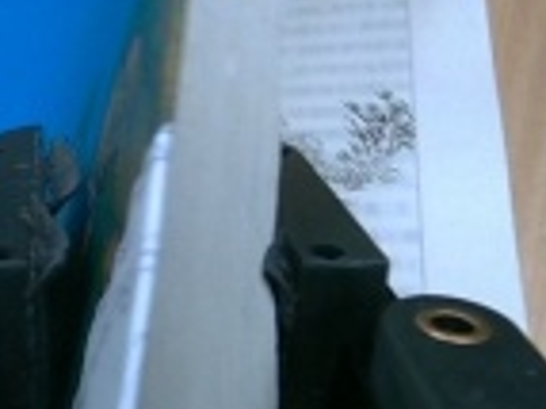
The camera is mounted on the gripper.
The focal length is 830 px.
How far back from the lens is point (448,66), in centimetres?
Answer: Point (448,66) appears at a camera distance of 22.3 centimetres.
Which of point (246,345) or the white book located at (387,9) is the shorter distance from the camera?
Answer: Of point (246,345) and the white book located at (387,9), the shallower in depth is point (246,345).
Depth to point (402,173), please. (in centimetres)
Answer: From the lens, point (402,173) is about 20.5 centimetres away.
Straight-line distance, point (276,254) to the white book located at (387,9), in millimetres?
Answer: The white book located at (387,9) lies at a distance from point (276,254) of about 164 millimetres.
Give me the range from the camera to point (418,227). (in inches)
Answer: In camera coordinates, point (418,227) has a depth of 7.7 inches.
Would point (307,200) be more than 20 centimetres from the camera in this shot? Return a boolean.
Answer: false
